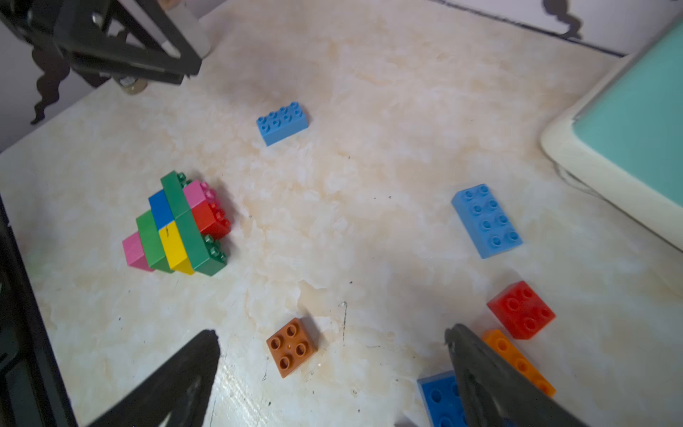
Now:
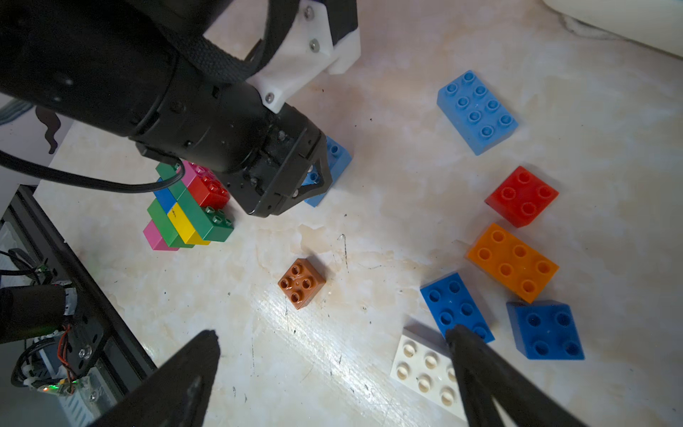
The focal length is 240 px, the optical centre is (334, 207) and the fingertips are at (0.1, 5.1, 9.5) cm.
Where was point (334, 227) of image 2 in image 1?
[337, 291]
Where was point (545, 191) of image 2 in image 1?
[544, 311]
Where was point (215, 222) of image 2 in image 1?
[212, 254]
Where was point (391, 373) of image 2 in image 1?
out of view
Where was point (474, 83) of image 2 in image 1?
[488, 195]
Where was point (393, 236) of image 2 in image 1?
[396, 317]
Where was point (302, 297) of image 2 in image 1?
[292, 364]
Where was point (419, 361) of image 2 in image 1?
out of view
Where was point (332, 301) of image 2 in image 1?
[320, 375]
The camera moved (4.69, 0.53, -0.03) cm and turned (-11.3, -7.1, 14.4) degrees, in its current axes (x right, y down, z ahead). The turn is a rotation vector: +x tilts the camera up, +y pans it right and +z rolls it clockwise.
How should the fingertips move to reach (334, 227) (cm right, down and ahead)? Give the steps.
In image 1: (337, 291)
Lens distortion: small
Corrected for the turn = (337, 291) rotated by (11.3, 7.1, -14.4) degrees = (380, 235)
Parallax in x = 380 - 334 = 46 px
Pixels from centre = 380 - 334 = 46 px
Depth = (focal length · move right - pixels from centre · move ahead) / parallax = (240 · 4.69 - 46 · (-0.03)) / 46 = (1125.6 - (-1.38)) / 46 = 1126.98 / 46 = 24.5 cm
Right of the camera = (x - centre x) · depth / focal length = (334 - 334) · 24.5 / 240 = 0.0 cm
Down from the camera = (y - centre y) · depth / focal length = (227 - 207) · 24.5 / 240 = 2.0 cm
From the fingertips = (right, down, depth) - fingertips = (0.0, 2.0, 24.5) - (0.1, 5.1, 9.5) = (-0.1, -3.1, 15.0) cm
Between the fingers? no
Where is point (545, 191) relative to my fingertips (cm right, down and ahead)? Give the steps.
In image 1: (544, 311)
Lens distortion: small
Corrected for the turn = (544, 311) rotated by (11.3, 7.1, -14.4) degrees = (607, 206)
Parallax in x = 607 - 545 = 62 px
Pixels from centre = 607 - 334 = 273 px
Depth = (focal length · move right - pixels from centre · move ahead) / parallax = (240 · 4.69 - 273 · (-0.03)) / 62 = (1125.6 - (-8.19)) / 62 = 1133.79 / 62 = 18.3 cm
Right of the camera ≈ 16.2 cm
Down from the camera ≈ -1.1 cm
From the fingertips = (right, down, depth) - fingertips = (16.2, -1.1, 18.3) - (0.1, 5.1, 9.5) = (16.1, -6.2, 8.8) cm
Between the fingers? no
